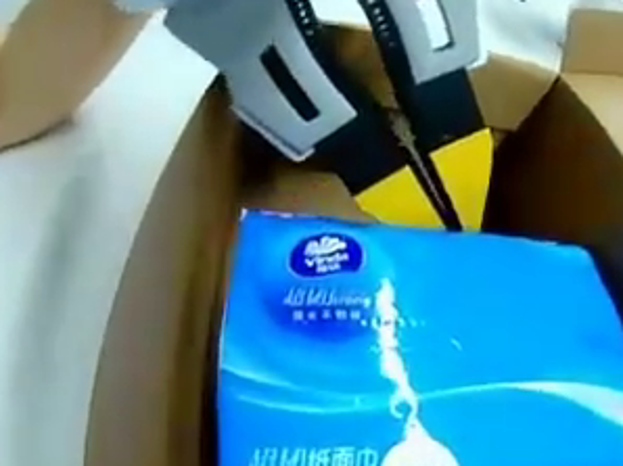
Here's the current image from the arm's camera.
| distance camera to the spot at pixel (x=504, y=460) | 3 inches |
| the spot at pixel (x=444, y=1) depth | 4 inches |
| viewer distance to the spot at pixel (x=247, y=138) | 9 inches |
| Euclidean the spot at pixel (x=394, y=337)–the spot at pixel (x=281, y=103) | 3 inches |
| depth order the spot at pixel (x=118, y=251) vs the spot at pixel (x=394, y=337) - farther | The spot at pixel (x=118, y=251) |
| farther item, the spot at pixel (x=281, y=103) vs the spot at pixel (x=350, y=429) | The spot at pixel (x=281, y=103) |
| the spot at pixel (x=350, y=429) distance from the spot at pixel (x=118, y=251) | 6 inches |
